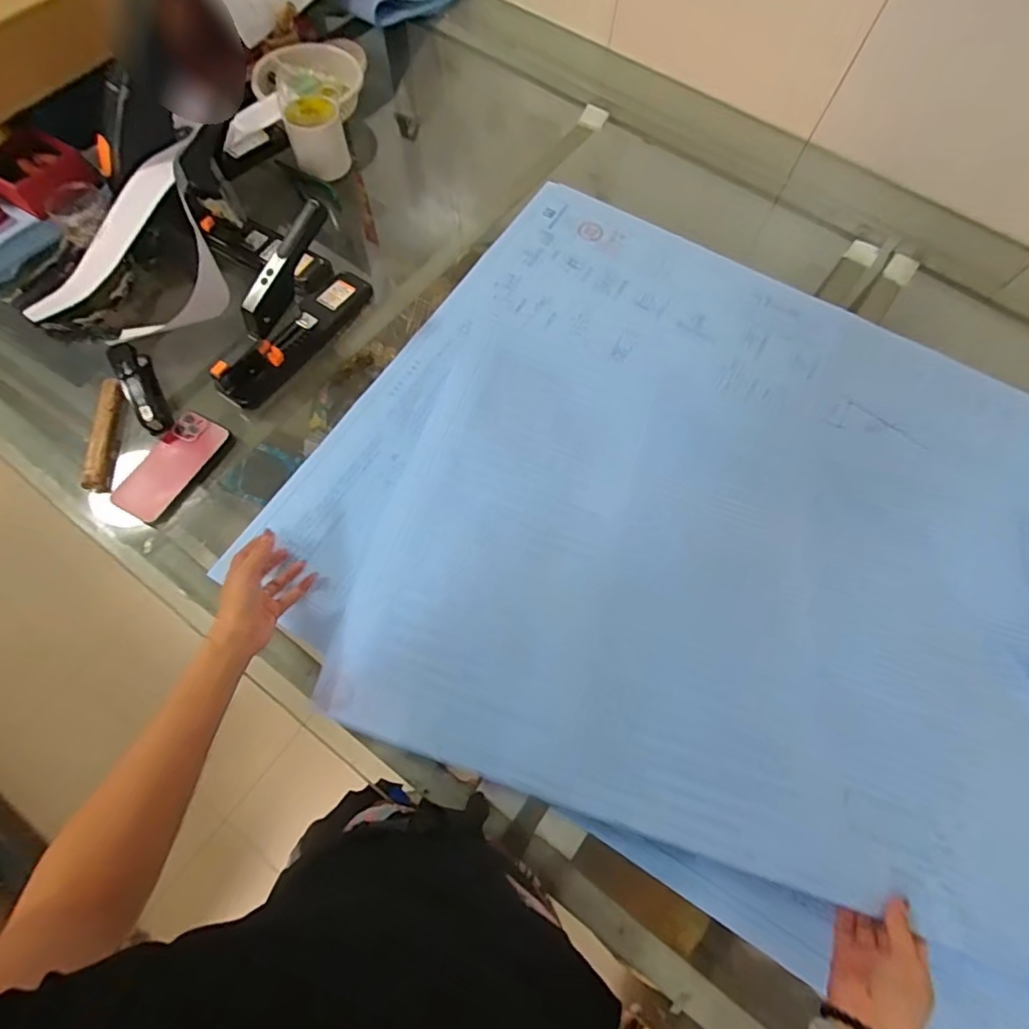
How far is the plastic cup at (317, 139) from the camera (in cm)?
92.3
